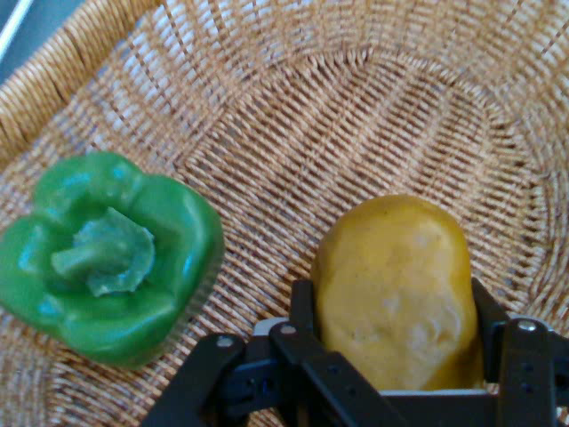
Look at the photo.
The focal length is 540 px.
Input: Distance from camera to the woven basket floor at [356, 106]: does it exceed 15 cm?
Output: Yes.
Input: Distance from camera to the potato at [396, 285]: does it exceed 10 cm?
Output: Yes.
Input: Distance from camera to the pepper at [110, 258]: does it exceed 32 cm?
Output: No.
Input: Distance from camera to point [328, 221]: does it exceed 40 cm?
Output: No.
